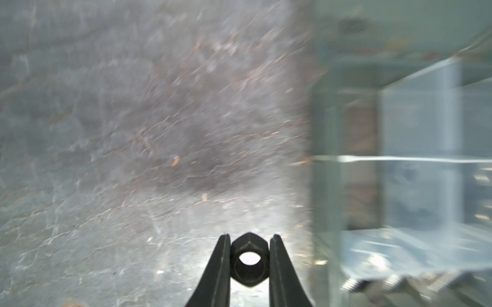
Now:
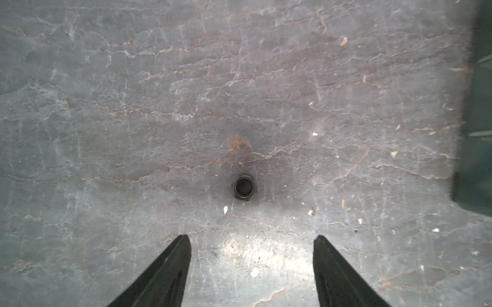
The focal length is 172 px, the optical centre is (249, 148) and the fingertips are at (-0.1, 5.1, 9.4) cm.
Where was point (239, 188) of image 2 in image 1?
out of view
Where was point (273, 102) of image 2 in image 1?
[105, 250]
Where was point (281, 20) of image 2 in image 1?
[98, 152]
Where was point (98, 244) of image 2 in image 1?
out of view
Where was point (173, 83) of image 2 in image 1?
out of view
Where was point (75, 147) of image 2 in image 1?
out of view
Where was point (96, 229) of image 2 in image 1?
out of view
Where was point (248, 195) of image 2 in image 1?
out of view
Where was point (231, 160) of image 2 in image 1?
out of view
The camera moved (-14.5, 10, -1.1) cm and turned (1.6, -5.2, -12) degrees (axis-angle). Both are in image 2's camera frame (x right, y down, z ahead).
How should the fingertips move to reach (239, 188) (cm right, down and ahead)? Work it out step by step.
Same point in image 1: out of view, so can't triangulate
Depth: about 15.6 cm
Right of the camera: about -0.9 cm
Down from the camera: about 3.4 cm
From the fingertips = (right, down, depth) - fingertips = (-0.9, 3.4, 15.6) - (-0.1, 5.1, 9.4) = (-0.8, -1.7, 6.2) cm
Between the fingers? no
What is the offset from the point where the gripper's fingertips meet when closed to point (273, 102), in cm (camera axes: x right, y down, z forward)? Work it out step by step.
Same point in image 1: (105, 250)
Lens distortion: small
With the camera's turn undone = (105, 250) rotated by (-1.6, 5.2, 12) degrees = (111, 220)
Shift in x = 111 - 273 = -162 px
Pixels from centre = 111 - 249 = -138 px
Depth = (focal length * move right - pixels from centre * move ahead) / shift = (172 * (-14.5) - (-138) * (-1.1)) / (-162) = (-2494 - 151.8) / (-162) = -2645.8 / (-162) = 16.3 cm
Right of the camera: about 2.3 cm
Down from the camera: about -4.1 cm
From the fingertips = (right, down, depth) - fingertips = (2.3, -4.1, 16.3) - (-0.1, 5.1, 9.4) = (2.4, -9.2, 6.9) cm
Between the fingers? no
